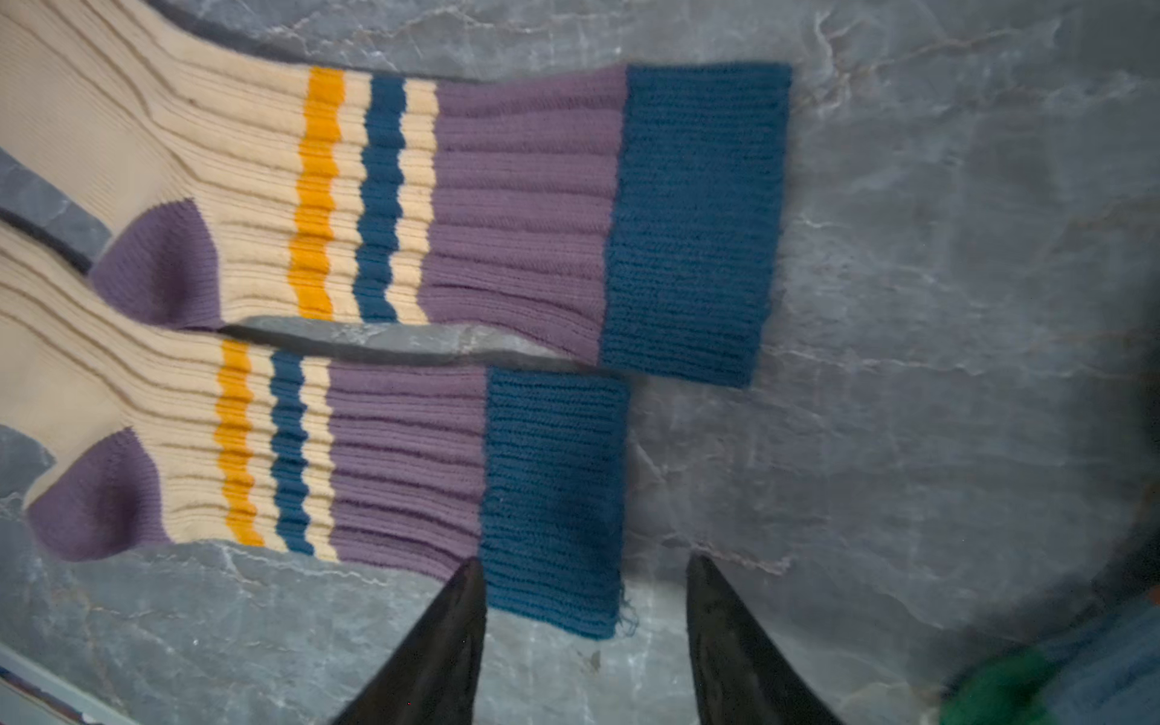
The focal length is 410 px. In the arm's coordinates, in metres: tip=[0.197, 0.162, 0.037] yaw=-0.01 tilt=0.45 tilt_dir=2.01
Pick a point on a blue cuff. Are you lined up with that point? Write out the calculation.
Blue cuff: pixel (551, 502)
Going straight down, the gripper lands at: (601, 534)
Gap right in the picture ≈ -0.015 m
Gap up in the picture ≈ 0.008 m
Picture right, in the arm's axes = (cos(yaw), sin(yaw)) = (cos(-0.01), sin(-0.01)) = (1.000, -0.010)
Picture up, in the arm's axes = (-sin(yaw), cos(yaw)) = (0.010, 1.000)
Move = gap right · picture right + gap up · picture up = -0.015 · (1.000, -0.010) + 0.008 · (0.010, 1.000) = (-0.015, 0.008) m
Goal = tip + move = (0.197, 0.162) + (-0.015, 0.008) = (0.182, 0.170) m
Distance to move = √((-0.015)² + 0.008²) = 0.017 m
Lined up (within 0.02 m)? 0.017 < 0.02, so yes
